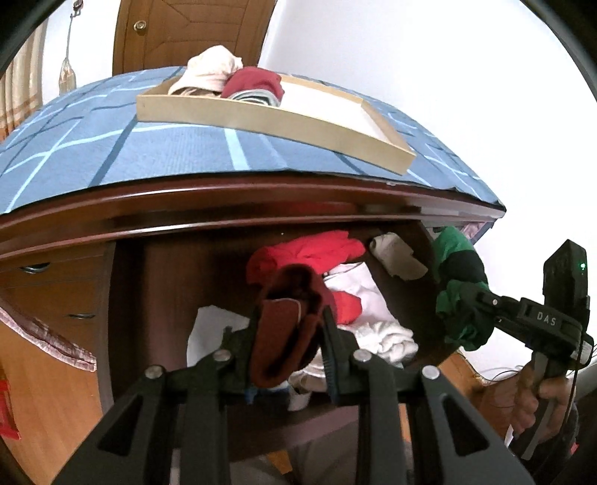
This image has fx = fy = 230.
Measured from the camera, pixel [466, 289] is 0.164 metres away.
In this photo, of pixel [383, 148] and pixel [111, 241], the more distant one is pixel [383, 148].
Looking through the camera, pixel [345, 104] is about 0.372 metres away.
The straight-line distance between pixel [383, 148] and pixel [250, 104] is 0.137 metres.
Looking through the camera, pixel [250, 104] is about 0.170 metres away.
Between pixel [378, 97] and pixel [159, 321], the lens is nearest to pixel [159, 321].
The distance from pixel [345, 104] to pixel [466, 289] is 0.393 metres.
